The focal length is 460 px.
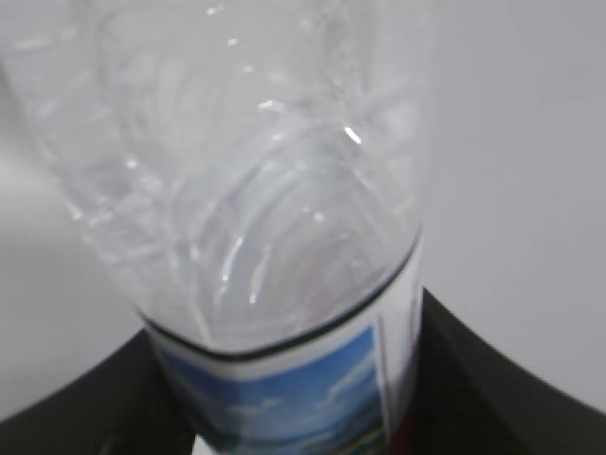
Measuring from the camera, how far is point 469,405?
6.8cm

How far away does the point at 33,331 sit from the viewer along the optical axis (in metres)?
0.206

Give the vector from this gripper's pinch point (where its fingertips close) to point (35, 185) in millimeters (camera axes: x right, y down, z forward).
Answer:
(-117, -36, 85)

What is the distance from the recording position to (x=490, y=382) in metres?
0.073

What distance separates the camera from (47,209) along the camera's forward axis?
212 mm

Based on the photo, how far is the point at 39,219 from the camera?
0.681 ft

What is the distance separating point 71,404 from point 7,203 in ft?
0.517

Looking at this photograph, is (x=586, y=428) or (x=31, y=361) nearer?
(x=586, y=428)

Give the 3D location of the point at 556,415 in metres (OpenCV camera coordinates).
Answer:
(0.034, 0.028, 0.064)

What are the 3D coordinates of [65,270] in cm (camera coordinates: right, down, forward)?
(-11.2, 2.8, 21.9)

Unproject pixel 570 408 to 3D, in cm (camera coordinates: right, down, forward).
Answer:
(3.7, 2.8, 6.6)

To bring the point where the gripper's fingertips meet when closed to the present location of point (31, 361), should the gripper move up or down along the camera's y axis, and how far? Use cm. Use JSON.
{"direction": "down", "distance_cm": 4.1}

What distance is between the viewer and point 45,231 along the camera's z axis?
210mm

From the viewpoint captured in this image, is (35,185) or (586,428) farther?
(35,185)

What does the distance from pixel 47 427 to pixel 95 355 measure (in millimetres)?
192

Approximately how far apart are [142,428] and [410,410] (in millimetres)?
56

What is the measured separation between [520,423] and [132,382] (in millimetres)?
57

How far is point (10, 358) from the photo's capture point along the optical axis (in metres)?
0.197

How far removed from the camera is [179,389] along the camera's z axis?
9.0 cm

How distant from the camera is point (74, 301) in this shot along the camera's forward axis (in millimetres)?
223

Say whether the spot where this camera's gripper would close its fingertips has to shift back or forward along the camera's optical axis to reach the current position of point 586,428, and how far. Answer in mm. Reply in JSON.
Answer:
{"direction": "back", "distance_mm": 61}

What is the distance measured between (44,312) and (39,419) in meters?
0.167

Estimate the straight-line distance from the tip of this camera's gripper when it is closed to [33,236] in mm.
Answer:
145

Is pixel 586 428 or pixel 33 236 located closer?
pixel 586 428
